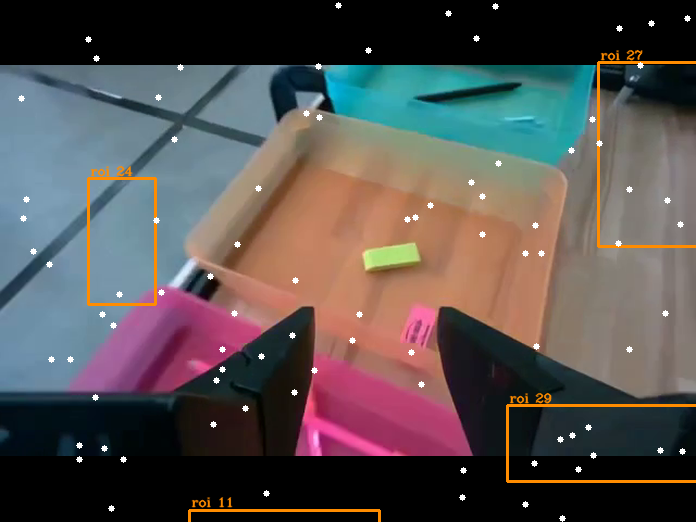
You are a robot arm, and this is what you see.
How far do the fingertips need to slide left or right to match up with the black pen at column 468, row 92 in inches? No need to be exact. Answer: right 5 inches
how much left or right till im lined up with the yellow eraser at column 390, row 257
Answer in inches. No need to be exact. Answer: right 1 inch
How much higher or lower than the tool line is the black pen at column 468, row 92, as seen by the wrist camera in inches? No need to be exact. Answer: up 4 inches
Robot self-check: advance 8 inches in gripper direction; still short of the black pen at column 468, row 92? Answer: yes
